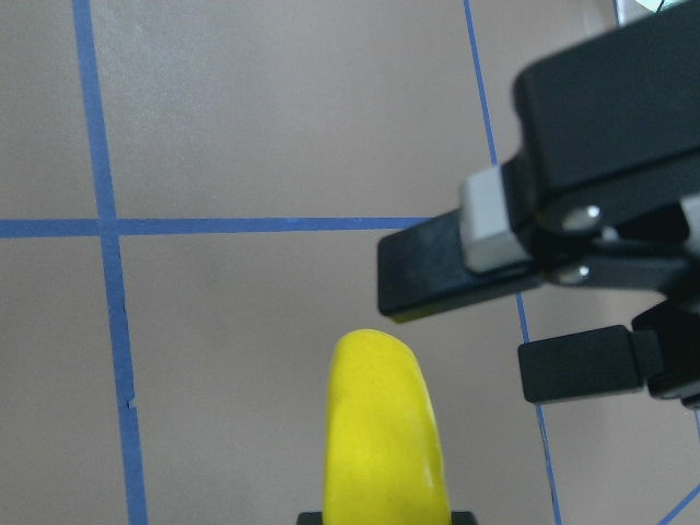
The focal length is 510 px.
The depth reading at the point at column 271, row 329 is 35 centimeters.
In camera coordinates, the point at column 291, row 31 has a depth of 41 centimeters.
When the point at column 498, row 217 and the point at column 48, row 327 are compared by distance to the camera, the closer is the point at column 498, row 217.
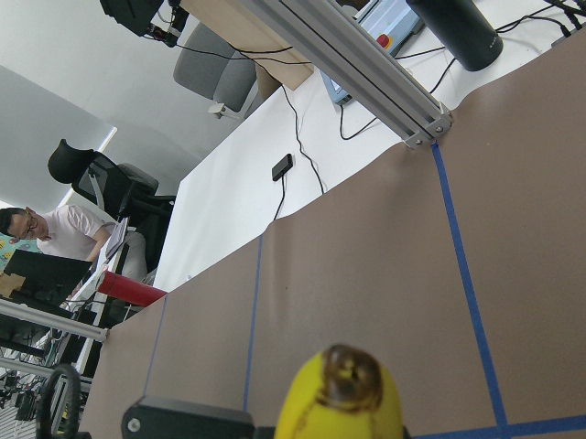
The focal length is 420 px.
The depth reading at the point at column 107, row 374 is 120 centimeters.
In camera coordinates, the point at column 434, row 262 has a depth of 51 centimeters.
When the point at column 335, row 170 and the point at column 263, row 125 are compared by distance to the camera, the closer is the point at column 335, row 170.
